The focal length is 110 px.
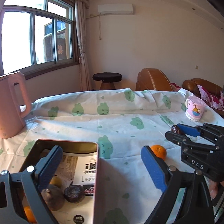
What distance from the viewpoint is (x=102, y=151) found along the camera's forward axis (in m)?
0.236

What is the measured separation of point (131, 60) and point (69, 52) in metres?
1.382

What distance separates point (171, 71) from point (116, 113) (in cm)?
247.0

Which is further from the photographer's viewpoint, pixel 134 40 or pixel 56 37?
pixel 134 40

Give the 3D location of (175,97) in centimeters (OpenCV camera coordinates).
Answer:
(30.9, -7.2, 44.3)

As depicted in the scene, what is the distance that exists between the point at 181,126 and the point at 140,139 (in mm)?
124

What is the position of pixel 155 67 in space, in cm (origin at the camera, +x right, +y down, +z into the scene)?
(102.9, -104.1, 217.4)

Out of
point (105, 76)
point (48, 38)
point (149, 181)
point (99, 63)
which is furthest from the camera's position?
point (99, 63)

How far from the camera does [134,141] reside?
263 mm

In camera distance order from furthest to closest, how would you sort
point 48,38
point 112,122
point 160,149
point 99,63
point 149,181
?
point 99,63, point 48,38, point 112,122, point 160,149, point 149,181

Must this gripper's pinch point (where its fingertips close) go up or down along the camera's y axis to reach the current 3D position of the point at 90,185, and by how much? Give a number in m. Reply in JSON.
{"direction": "down", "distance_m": 0.092}

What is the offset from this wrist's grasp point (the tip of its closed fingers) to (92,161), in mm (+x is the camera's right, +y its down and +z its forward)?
(-26, 62, 75)

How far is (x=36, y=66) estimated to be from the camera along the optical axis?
1047 mm

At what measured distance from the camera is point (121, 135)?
0.951 ft

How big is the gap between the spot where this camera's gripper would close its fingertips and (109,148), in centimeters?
12.7

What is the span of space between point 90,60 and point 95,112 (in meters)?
2.333

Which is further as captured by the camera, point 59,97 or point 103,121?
point 59,97

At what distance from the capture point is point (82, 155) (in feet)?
0.716

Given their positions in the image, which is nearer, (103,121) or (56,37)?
(103,121)

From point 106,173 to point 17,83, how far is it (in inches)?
48.21

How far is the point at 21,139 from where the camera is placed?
0.234 metres

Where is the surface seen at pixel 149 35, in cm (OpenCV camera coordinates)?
(89.7, -173.1, 182.3)

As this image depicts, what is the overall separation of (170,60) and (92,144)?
2.643m

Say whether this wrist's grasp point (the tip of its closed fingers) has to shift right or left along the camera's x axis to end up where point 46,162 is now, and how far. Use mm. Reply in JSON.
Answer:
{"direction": "left", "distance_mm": 43}

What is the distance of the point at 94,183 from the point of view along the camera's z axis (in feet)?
0.517

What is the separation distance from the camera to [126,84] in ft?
8.168

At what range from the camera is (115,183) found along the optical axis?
164 millimetres
